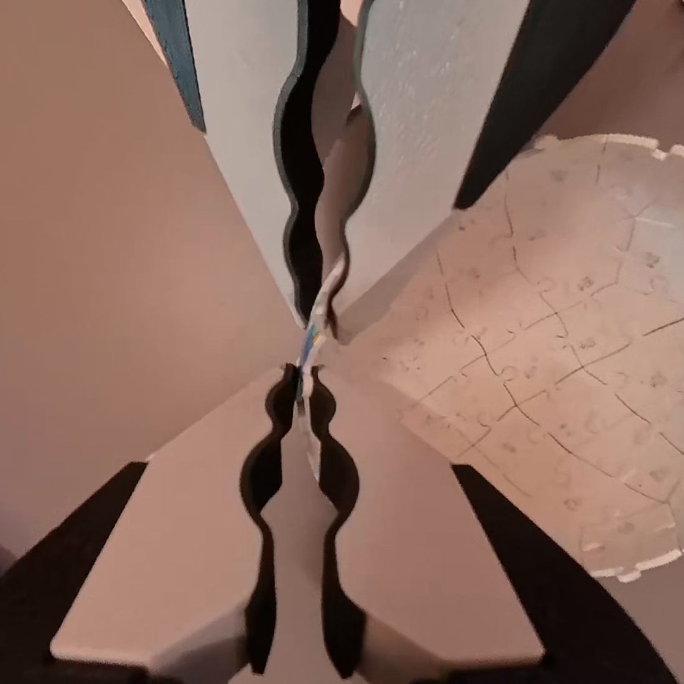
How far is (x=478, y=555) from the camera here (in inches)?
2.98

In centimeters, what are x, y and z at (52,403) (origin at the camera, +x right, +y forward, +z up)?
(-13.9, 22.8, -3.1)

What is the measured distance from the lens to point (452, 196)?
11.0 centimetres

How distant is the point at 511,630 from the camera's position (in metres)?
0.064

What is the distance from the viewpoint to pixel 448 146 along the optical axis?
0.344 feet

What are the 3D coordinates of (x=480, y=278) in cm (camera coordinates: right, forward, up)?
(5.0, 20.0, 2.0)

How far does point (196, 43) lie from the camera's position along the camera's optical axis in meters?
0.111

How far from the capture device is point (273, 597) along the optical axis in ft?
0.234

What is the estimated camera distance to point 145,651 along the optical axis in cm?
5.7

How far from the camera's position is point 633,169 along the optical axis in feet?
0.498

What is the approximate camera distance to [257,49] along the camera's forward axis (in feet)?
0.353
